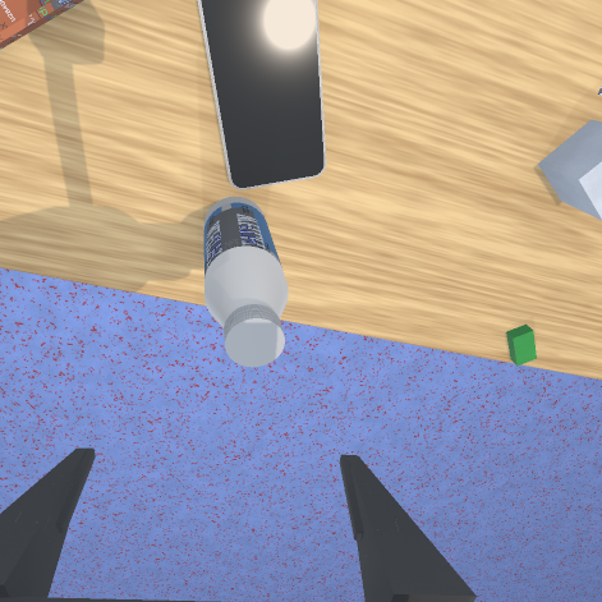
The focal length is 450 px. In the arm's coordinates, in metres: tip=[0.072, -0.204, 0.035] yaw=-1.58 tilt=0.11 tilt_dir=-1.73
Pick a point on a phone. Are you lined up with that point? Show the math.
Phone: pixel (266, 88)
Spot straight below the gripper: (211, 288)
Error right in the picture ≈ 0.040 m
Error up in the picture ≈ 0.091 m
Picture right, in the arm's axes = (cos(yaw), sin(yaw)) = (cos(-1.58), sin(-1.58)) = (-0.009, -1.000)
Picture up, in the arm's axes = (-sin(yaw), cos(yaw)) = (1.000, -0.009)
Move = error right * picture right + error up * picture up = 0.040 * (-0.009, -1.000) + 0.091 * (1.000, -0.009) = (0.091, -0.041) m
Goal = tip + move = (0.072, -0.204) + (0.091, -0.041) = (0.163, -0.245) m
Distance to move = sqrt(0.091^2 + (-0.041)^2) = 0.100 m
Lined up (within 0.02 m)? 0.100 >= 0.02, so no
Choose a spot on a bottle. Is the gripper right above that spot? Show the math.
Bottle: pixel (244, 281)
Spot straight below the gripper: (211, 288)
Error right in the picture ≈ 0.018 m
Error up in the picture ≈ 0.010 m
Picture right, in the arm's axes = (cos(yaw), sin(yaw)) = (cos(-1.58), sin(-1.58)) = (-0.009, -1.000)
Picture up, in the arm's axes = (-sin(yaw), cos(yaw)) = (1.000, -0.009)
Move = error right * picture right + error up * picture up = 0.018 * (-0.009, -1.000) + 0.010 * (1.000, -0.009) = (0.010, -0.018) m
Goal = tip + move = (0.072, -0.204) + (0.010, -0.018) = (0.082, -0.222) m
Distance to move = sqrt(0.010^2 + (-0.018)^2) = 0.021 m
Lined up (within 0.02 m)? 0.021 >= 0.02, so no
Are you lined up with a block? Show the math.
Block: pixel (522, 344)
Spot straight below the gripper: (211, 288)
Error right in the picture ≈ 0.299 m
Error up in the picture ≈ -0.127 m
Picture right, in the arm's axes = (cos(yaw), sin(yaw)) = (cos(-1.58), sin(-1.58)) = (-0.009, -1.000)
Picture up, in the arm's axes = (-sin(yaw), cos(yaw)) = (1.000, -0.009)
Move = error right * picture right + error up * picture up = 0.299 * (-0.009, -1.000) + (-0.127) * (1.000, -0.009) = (-0.130, -0.298) m
Goal = tip + move = (0.072, -0.204) + (-0.130, -0.298) = (-0.058, -0.502) m
Distance to move = sqrt((-0.130)^2 + (-0.298)^2) = 0.325 m
Lined up (within 0.02 m)? 0.325 >= 0.02, so no
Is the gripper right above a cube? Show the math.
Cube: pixel (601, 168)
Spot straight below the gripper: (211, 288)
Error right in the picture ≈ 0.272 m
Error up in the picture ≈ 0.051 m
Picture right, in the arm's axes = (cos(yaw), sin(yaw)) = (cos(-1.58), sin(-1.58)) = (-0.009, -1.000)
Picture up, in the arm's axes = (-sin(yaw), cos(yaw)) = (1.000, -0.009)
Move = error right * picture right + error up * picture up = 0.272 * (-0.009, -1.000) + 0.051 * (1.000, -0.009) = (0.049, -0.272) m
Goal = tip + move = (0.072, -0.204) + (0.049, -0.272) = (0.121, -0.476) m
Distance to move = sqrt(0.049^2 + (-0.272)^2) = 0.276 m
Lined up (within 0.02 m)? 0.276 >= 0.02, so no
